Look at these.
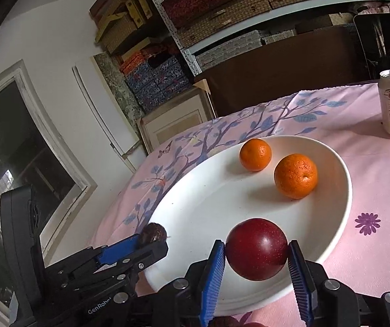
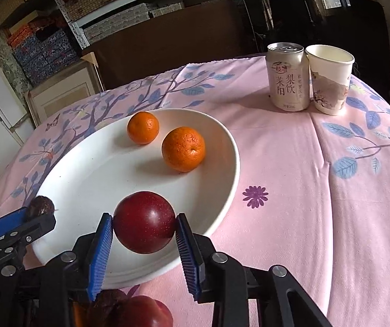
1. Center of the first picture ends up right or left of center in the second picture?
left
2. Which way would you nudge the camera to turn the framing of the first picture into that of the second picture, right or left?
right
